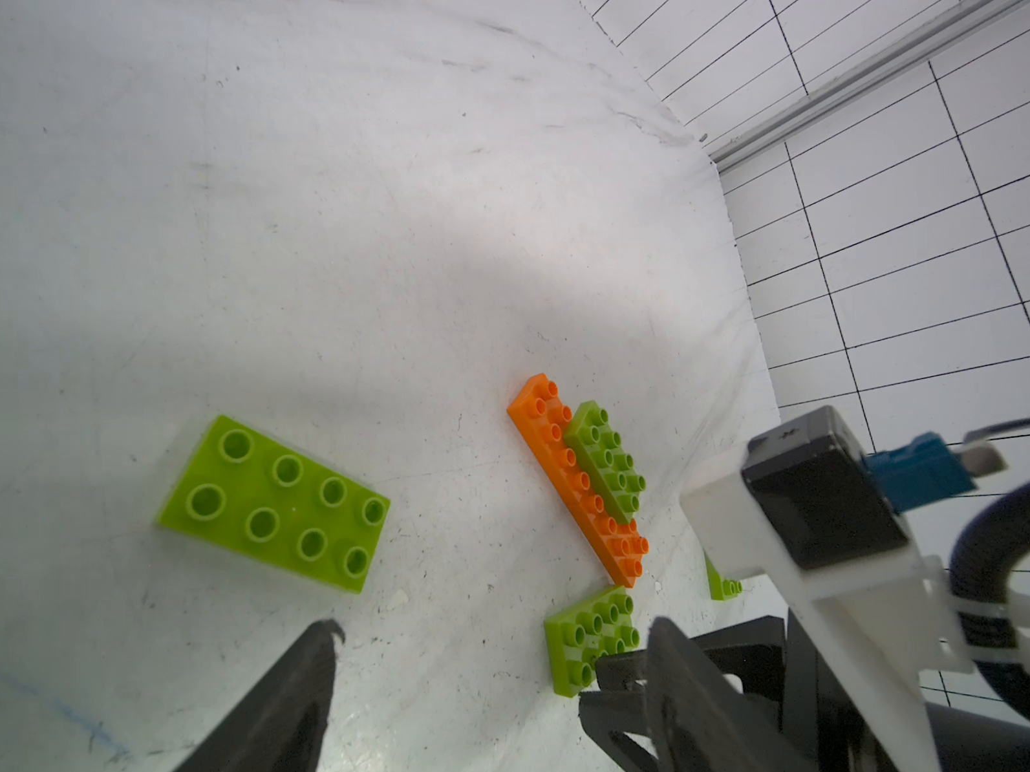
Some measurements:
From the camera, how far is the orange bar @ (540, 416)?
0.233 m
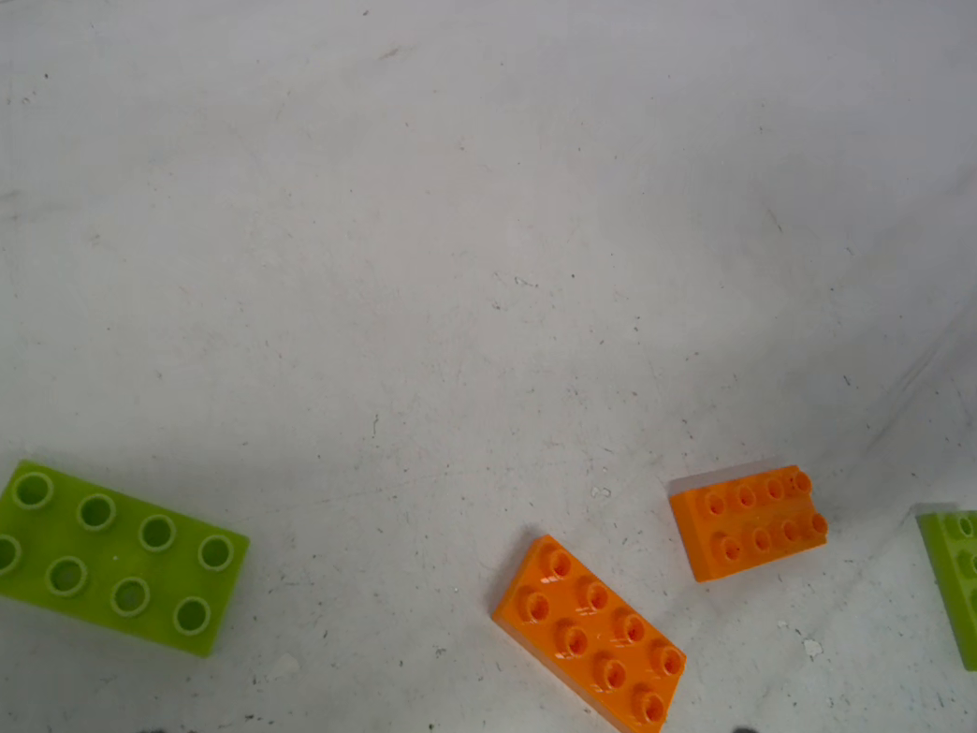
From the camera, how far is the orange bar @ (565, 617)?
0.202 m
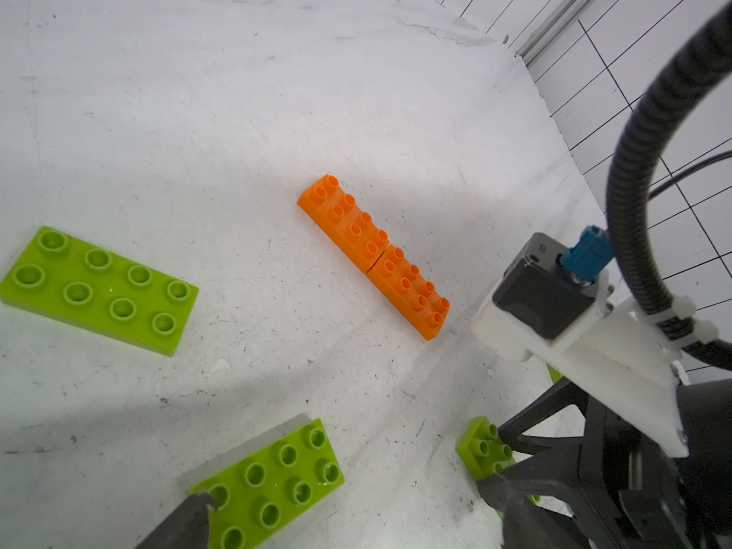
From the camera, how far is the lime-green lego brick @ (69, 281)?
0.136 m
